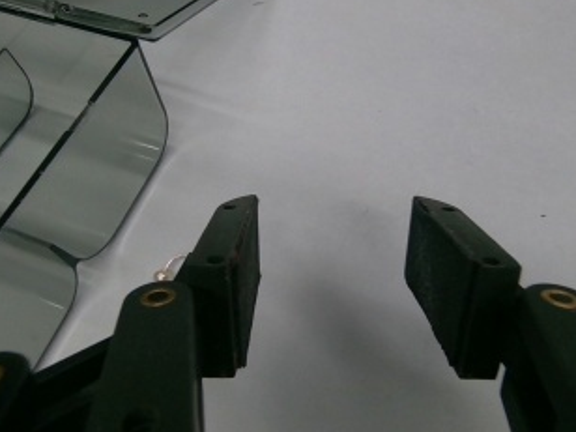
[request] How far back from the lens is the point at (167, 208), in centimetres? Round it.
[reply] 14 cm
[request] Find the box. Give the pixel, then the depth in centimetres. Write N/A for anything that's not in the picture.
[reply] (45, 167), 10 cm
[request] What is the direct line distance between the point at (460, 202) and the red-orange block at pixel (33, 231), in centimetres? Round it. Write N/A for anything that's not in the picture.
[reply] N/A
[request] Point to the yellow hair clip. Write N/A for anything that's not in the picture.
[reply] N/A
